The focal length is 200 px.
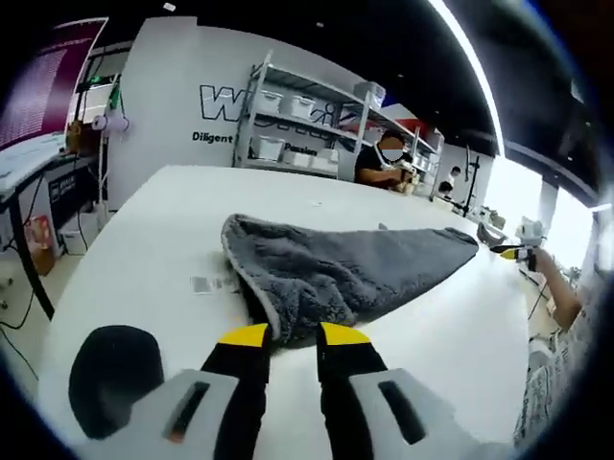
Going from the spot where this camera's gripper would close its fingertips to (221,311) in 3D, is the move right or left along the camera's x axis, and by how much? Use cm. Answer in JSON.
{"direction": "left", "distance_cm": 6.3}

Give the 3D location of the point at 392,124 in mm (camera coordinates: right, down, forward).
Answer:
(1644, -1895, 2917)

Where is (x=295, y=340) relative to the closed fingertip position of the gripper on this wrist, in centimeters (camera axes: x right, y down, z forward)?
(0.0, 3.3, 1.4)

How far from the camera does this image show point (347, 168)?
1.774 meters

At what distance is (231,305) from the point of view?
0.160 m

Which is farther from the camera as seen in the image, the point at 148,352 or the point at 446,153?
the point at 446,153

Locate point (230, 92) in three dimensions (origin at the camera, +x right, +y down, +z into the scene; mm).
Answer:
(-875, -1773, 2017)

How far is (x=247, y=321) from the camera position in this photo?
14.7cm

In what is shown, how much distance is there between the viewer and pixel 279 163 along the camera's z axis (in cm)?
218.0

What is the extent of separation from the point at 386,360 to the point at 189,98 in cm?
276.7

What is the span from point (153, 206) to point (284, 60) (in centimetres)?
293.3

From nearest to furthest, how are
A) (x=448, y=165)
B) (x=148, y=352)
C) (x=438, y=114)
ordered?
1. (x=148, y=352)
2. (x=438, y=114)
3. (x=448, y=165)

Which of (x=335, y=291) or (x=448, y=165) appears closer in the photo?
(x=335, y=291)

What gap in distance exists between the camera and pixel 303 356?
12.8cm

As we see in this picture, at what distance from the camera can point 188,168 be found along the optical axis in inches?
30.85

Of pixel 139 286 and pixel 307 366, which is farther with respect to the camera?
pixel 139 286

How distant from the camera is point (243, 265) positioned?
0.169 meters

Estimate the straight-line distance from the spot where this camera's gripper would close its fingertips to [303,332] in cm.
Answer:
2.7

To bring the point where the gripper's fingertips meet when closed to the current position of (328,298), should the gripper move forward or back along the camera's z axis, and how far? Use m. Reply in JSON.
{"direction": "forward", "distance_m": 0.034}

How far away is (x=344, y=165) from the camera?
1.782m

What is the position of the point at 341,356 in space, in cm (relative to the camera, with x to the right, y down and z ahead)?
(1.8, 5.4, 7.3)

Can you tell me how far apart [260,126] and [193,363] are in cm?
280.0

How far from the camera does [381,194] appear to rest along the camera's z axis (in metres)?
1.107

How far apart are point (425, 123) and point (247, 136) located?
4961 millimetres

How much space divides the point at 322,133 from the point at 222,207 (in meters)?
2.969

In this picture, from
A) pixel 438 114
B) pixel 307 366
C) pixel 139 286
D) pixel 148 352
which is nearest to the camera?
pixel 148 352

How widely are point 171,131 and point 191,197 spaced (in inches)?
88.62
